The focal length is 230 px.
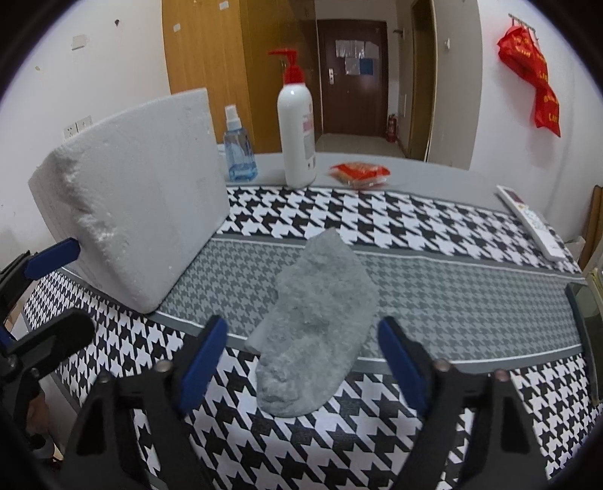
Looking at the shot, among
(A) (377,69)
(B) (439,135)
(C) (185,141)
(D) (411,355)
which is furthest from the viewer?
(A) (377,69)

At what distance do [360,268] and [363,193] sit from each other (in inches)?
6.76

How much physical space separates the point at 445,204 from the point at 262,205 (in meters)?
0.253

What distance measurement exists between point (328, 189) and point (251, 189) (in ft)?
0.378

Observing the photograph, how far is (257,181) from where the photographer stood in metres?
0.351

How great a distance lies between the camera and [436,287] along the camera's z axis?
174 mm

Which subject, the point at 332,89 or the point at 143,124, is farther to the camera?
the point at 332,89

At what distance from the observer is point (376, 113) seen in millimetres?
2995

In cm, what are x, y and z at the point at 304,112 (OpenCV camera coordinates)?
(0.4, -18.2, 25.2)

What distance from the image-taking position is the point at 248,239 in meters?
0.241

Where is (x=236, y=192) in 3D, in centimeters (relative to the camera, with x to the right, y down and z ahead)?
(-9.9, -9.6, 33.0)

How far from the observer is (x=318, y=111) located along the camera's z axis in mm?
2980

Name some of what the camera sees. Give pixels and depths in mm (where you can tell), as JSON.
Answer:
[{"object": "red snack packet", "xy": [360, 173], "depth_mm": 297}, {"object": "blue spray bottle", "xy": [239, 151], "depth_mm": 329}, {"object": "grey sock", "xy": [320, 302], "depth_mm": 150}, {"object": "remote control", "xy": [535, 226]}, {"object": "white pump bottle", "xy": [297, 140], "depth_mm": 269}]

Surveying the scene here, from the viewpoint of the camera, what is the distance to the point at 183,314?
0.174 metres

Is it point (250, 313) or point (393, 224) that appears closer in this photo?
point (250, 313)

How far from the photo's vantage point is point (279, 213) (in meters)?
0.273

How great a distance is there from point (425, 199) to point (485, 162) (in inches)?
44.26

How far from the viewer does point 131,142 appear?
11.9 cm
